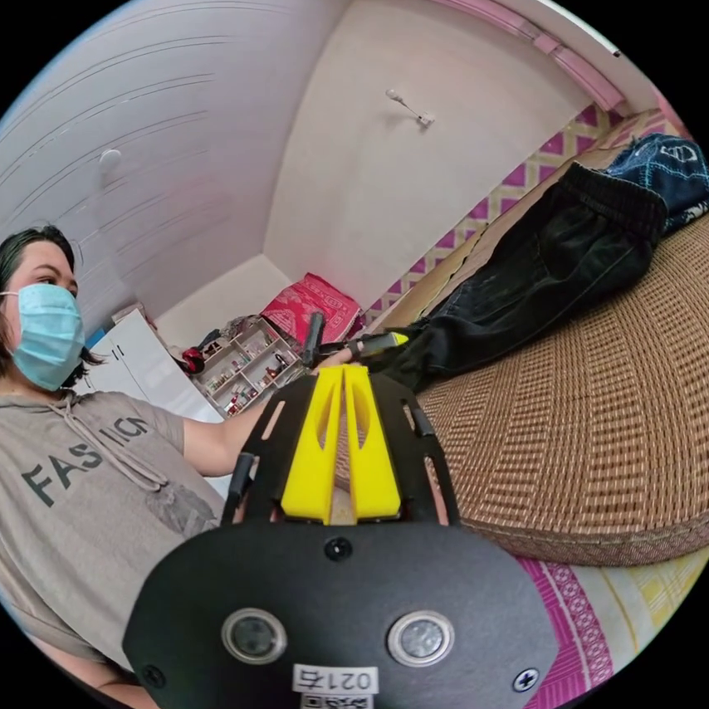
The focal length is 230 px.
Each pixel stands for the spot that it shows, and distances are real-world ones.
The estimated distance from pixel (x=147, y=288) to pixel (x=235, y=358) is 1.7m.
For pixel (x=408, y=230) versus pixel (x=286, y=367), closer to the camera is pixel (x=408, y=230).
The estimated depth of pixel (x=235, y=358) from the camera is 3.3m.
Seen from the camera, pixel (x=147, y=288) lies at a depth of 2.4m.
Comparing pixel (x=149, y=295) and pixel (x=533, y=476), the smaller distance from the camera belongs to pixel (x=533, y=476).
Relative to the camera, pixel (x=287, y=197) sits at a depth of 2.8m.
